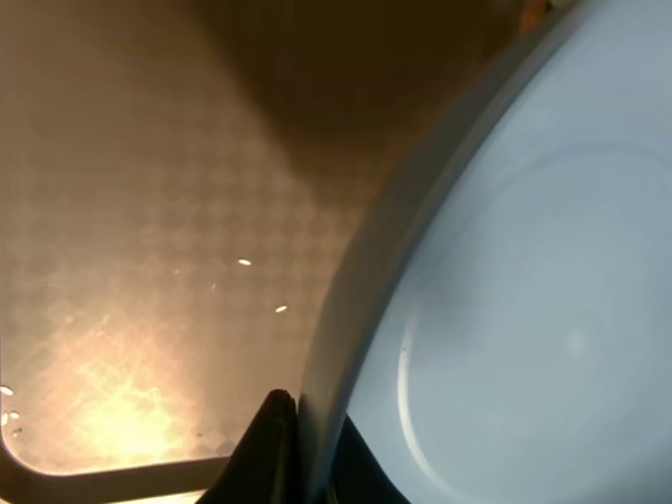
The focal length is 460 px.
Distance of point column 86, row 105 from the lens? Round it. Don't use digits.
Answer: eight inches
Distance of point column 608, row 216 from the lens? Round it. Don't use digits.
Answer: five inches
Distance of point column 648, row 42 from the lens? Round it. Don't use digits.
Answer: four inches
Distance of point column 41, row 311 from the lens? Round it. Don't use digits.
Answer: nine inches
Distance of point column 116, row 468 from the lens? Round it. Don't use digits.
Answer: ten inches
